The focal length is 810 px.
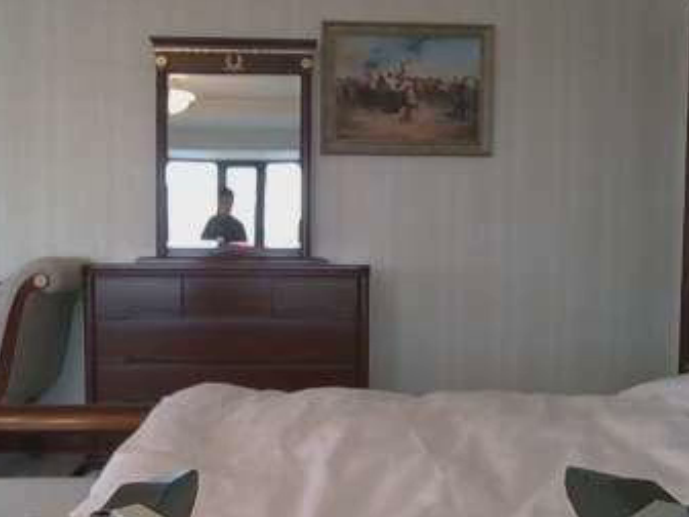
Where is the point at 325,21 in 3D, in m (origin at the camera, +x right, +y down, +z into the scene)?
(-0.090, -1.094, 3.802)

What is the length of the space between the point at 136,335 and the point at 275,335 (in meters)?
0.565

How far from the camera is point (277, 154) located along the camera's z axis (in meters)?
3.774

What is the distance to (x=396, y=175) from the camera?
12.600 ft

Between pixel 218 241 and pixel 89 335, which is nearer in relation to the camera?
pixel 89 335

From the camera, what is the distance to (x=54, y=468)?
3.196 metres

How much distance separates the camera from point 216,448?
4.300 ft

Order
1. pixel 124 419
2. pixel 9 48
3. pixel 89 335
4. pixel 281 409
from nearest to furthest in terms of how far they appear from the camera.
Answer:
1. pixel 281 409
2. pixel 124 419
3. pixel 89 335
4. pixel 9 48

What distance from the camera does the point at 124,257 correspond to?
374.4 centimetres

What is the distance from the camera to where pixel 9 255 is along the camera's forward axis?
3.701m

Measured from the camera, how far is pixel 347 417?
1.454 metres

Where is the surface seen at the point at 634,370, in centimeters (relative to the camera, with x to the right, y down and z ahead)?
(141.5, 54.7, 391.9)

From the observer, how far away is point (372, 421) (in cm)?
141.2

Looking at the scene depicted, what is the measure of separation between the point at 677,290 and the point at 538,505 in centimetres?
324.4

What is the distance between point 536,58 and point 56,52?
7.307 feet

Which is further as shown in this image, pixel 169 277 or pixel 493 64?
pixel 493 64

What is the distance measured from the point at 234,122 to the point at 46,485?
237.9cm

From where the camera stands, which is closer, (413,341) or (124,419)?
(124,419)

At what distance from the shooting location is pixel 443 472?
43.71 inches

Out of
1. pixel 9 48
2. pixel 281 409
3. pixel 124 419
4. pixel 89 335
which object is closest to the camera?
pixel 281 409

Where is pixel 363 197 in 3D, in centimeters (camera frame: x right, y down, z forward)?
(9.2, -28.1, 383.0)

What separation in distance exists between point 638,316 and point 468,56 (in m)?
1.498

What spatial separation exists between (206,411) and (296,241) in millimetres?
2281
